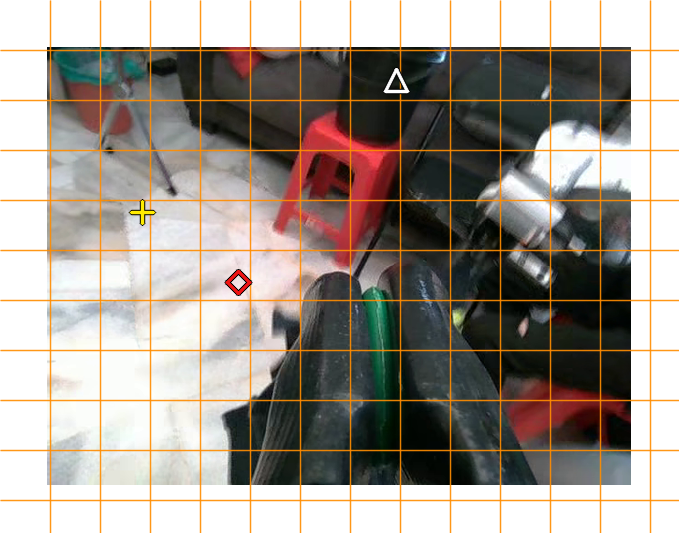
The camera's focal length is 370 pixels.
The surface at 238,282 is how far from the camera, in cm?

about 116.0 cm

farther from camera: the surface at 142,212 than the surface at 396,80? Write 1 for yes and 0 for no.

1

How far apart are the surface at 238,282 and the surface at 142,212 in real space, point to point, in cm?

about 43.4 cm

